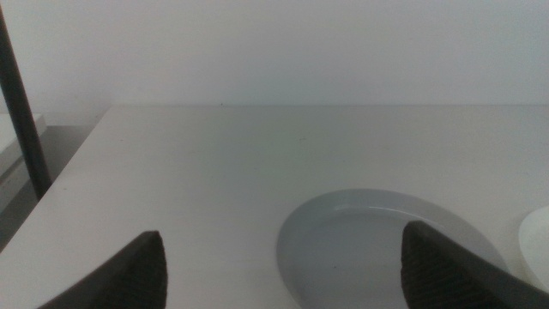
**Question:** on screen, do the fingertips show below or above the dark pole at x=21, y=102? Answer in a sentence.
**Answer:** The fingertips appear below the dark pole at x=21, y=102 in the photo.

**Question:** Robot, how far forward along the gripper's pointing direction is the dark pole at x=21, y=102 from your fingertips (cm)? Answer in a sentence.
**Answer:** Along the tool axis, the dark pole at x=21, y=102 sits beyond the tool tip by 27 cm.

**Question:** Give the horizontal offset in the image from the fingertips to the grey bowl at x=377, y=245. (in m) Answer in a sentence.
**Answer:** The side offset from the fingertips to the grey bowl at x=377, y=245 works out to 0.09 m right.

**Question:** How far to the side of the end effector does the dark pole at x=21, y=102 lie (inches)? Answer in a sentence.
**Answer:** The TCP must translate sideways to align with the dark pole at x=21, y=102, by 10 in left.

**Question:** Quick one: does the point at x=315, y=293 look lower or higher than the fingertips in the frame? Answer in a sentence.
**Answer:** The point at x=315, y=293 is lower in the frame.

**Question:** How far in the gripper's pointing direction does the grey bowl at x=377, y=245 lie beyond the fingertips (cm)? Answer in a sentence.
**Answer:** The forward offset of the grey bowl at x=377, y=245 from the gripper's fingertips along the approach axis is 20 cm.

